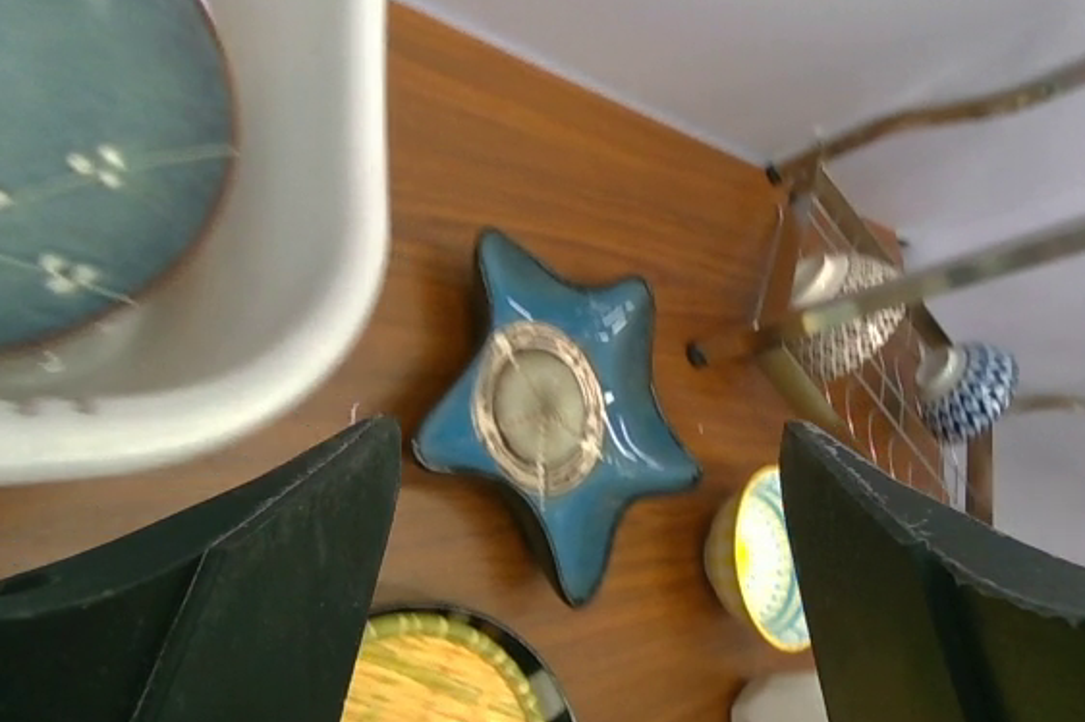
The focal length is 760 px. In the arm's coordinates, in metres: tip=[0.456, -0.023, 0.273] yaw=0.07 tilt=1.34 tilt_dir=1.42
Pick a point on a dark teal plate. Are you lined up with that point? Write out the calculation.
Dark teal plate: pixel (97, 130)
Going straight down, the gripper lands at: (191, 544)
Gap right in the picture ≈ -0.081 m
Gap up in the picture ≈ 0.129 m
Picture right, in the arm's axes = (cos(yaw), sin(yaw)) = (cos(0.07), sin(0.07)) = (0.998, 0.070)
Picture up, in the arm's axes = (-sin(yaw), cos(yaw)) = (-0.070, 0.998)
Move = gap right * picture right + gap up * picture up = -0.081 * (0.998, 0.070) + 0.129 * (-0.070, 0.998) = (-0.090, 0.123) m
New position = tip + move = (0.456, -0.023) + (-0.090, 0.123) = (0.366, 0.100) m
Distance to move = sqrt((-0.090)^2 + 0.123^2) = 0.152 m
Lined up (within 0.02 m)? 0.152 >= 0.02, so no
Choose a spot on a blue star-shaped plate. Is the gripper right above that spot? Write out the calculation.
Blue star-shaped plate: pixel (551, 419)
Going straight down, the gripper lands at: (191, 544)
Gap right in the picture ≈ 0.188 m
Gap up in the picture ≈ 0.089 m
Picture right, in the arm's axes = (cos(yaw), sin(yaw)) = (cos(0.07), sin(0.07)) = (0.998, 0.070)
Picture up, in the arm's axes = (-sin(yaw), cos(yaw)) = (-0.070, 0.998)
Move = gap right * picture right + gap up * picture up = 0.188 * (0.998, 0.070) + 0.089 * (-0.070, 0.998) = (0.181, 0.102) m
New position = tip + move = (0.456, -0.023) + (0.181, 0.102) = (0.637, 0.079) m
Distance to move = sqrt(0.181^2 + 0.102^2) = 0.208 m
Lined up (within 0.02 m)? 0.208 >= 0.02, so no
